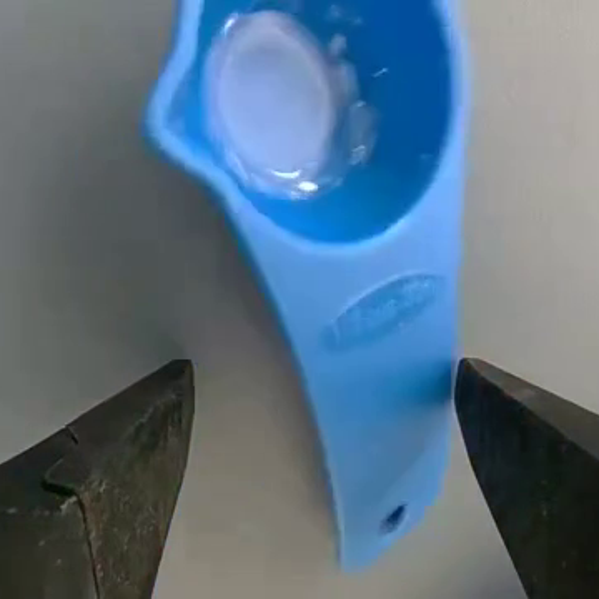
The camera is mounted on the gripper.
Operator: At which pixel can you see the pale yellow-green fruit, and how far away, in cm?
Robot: I can't tell, because I don't see any pale yellow-green fruit.
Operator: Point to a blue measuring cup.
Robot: (x=331, y=183)
